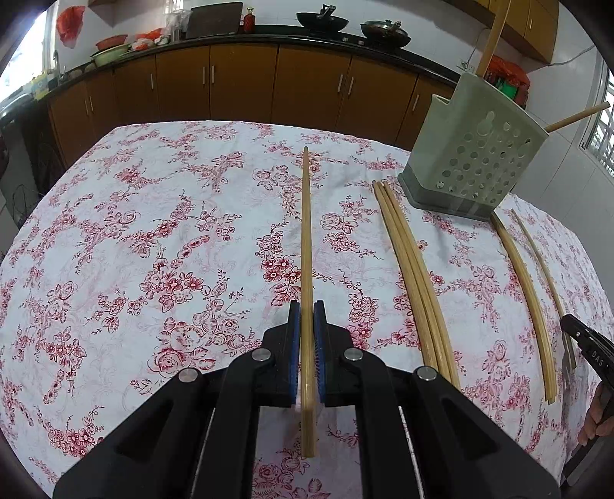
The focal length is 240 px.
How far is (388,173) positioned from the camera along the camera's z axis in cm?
24.4

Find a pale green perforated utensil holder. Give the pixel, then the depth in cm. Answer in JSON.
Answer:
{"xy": [476, 154], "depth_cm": 15.9}

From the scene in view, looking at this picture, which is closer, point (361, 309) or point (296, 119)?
point (361, 309)

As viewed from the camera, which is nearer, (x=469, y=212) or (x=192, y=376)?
(x=192, y=376)

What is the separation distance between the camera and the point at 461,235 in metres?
0.201

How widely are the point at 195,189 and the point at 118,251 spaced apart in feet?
0.274

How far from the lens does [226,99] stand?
1089 mm

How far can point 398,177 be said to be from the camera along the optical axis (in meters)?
0.239

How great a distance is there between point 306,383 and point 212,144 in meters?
0.250

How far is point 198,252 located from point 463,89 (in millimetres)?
229

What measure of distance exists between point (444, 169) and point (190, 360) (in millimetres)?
236

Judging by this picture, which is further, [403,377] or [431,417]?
[403,377]

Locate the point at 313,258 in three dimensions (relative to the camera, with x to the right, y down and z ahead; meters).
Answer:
(0.005, 0.006, 0.154)

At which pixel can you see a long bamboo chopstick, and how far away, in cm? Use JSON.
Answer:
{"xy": [306, 230], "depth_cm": 16.1}

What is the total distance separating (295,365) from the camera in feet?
0.252

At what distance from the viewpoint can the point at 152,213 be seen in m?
0.157

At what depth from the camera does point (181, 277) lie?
12.9cm

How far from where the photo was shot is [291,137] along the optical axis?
0.861 ft

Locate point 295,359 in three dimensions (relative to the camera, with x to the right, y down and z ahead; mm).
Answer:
(-4, 40, 80)
